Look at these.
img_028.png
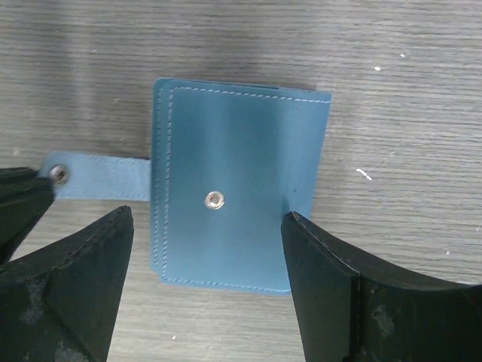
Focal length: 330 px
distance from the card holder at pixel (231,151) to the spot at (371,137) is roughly 0.071 meters
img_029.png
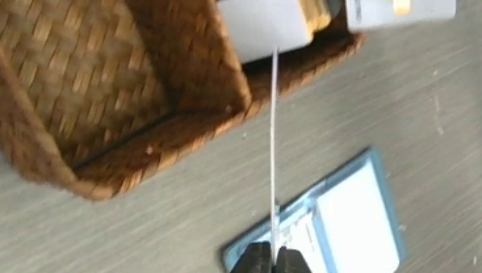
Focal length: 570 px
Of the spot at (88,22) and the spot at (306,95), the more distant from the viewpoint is the spot at (306,95).
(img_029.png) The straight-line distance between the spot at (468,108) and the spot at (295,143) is 0.214 meters.
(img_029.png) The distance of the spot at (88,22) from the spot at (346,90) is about 0.198 meters.
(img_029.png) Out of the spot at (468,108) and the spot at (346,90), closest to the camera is the spot at (346,90).
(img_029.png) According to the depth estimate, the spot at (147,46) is 0.330 meters from the camera.
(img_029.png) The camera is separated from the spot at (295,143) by 0.400 meters.
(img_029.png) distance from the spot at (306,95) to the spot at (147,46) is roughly 0.125 meters
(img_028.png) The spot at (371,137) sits 0.165 meters from the camera.
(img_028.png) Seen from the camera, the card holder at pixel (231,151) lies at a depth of 0.145 meters.
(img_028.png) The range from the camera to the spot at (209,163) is 0.147 meters.
